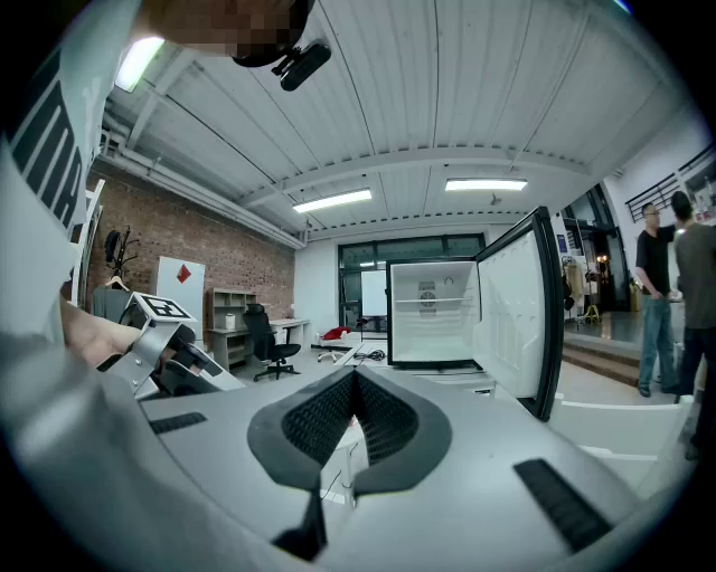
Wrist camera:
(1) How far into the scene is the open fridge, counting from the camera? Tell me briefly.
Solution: The camera sees the open fridge at a depth of 85 centimeters.
